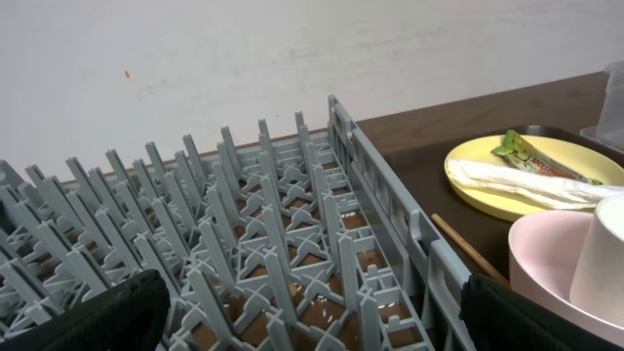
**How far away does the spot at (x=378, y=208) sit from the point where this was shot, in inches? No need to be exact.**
approximately 12 in

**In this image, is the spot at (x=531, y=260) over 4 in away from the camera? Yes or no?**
yes

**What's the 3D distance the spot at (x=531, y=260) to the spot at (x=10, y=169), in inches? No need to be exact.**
approximately 26 in

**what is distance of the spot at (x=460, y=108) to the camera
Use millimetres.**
approximately 614 mm

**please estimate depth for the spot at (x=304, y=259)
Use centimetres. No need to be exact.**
approximately 32 cm

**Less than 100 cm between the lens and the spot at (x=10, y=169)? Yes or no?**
yes

